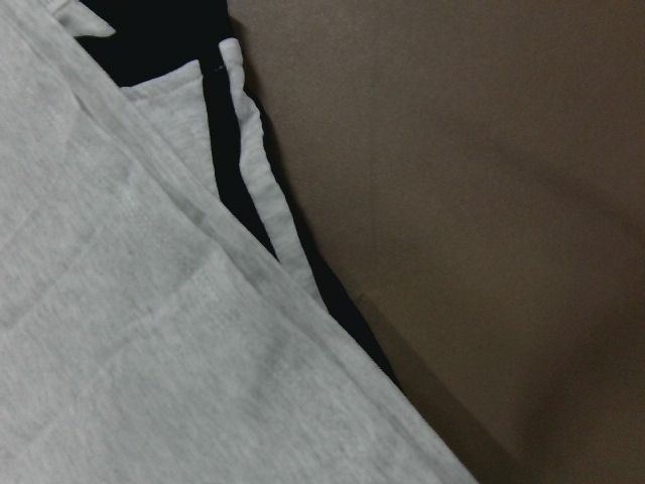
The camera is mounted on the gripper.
depth at the surface at [345, 152] (mm)	161
range to the surface at [601, 205] (mm)	143
measured depth of the surface at [295, 380] (mm)	154
measured depth of the surface at [523, 261] (mm)	147
